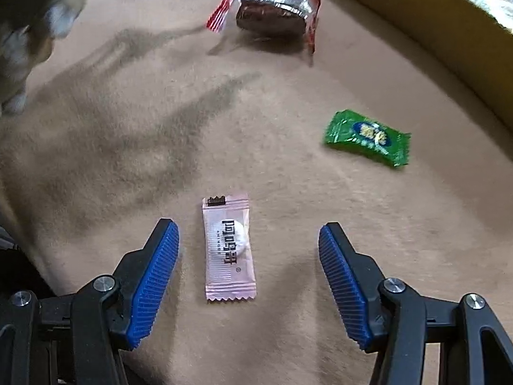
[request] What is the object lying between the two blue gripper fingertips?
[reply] It is a small pale pink wrapped packet with dark printing and crimped ends.
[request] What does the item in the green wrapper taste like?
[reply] I can't tell its taste from a photo.
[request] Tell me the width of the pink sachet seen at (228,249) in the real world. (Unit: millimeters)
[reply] 20 millimeters
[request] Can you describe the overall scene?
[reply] Several small wrapped items are spread out on a plain tan surface, with a black gripper with blue pads reaching in from the bottom. Shadows fall across the left side, and part of a yellowish-brown object shows in the upper right corner.
